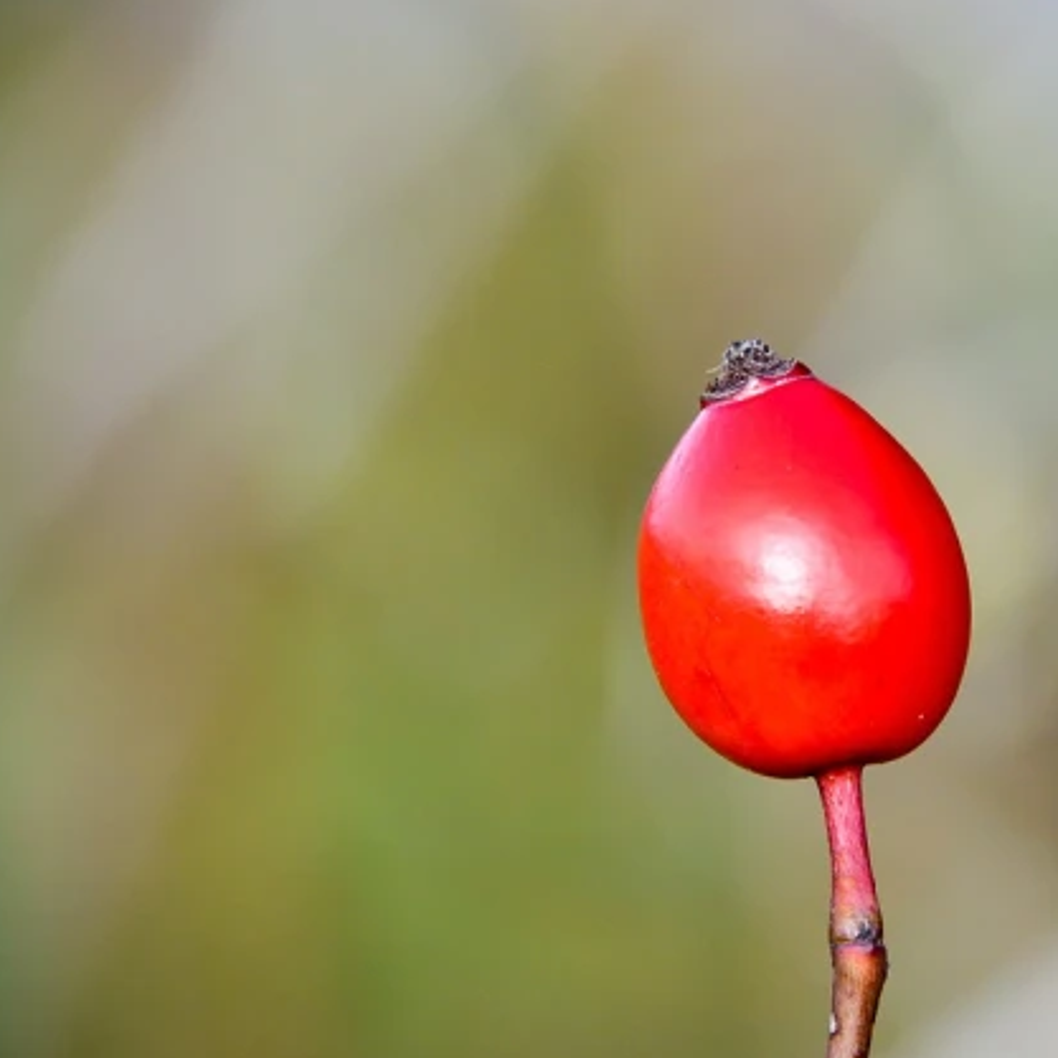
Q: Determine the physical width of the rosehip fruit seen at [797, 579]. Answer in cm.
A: I'd estimate 1.4 centimeters.
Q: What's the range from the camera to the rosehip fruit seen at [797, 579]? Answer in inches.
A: It's roughly 3.6 inches from the lens.
